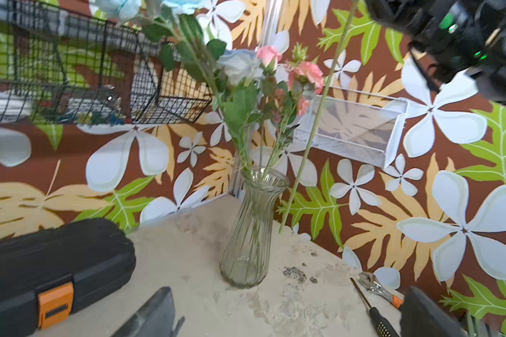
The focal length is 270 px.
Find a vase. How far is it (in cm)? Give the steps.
Location: (245, 251)
Edges: (238, 286), (267, 169)
Apparent size = √((267 − 238)² + (286 − 169)²) = 121 px
Real size ≈ 22.5 cm
Distance = focal length × real size / apparent size = 270 × 22.5 / 121 = 50.2 cm
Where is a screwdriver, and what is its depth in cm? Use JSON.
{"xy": [385, 331], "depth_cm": 50.8}
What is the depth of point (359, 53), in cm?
71.8
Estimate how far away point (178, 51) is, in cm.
40.3
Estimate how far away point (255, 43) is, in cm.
82.3
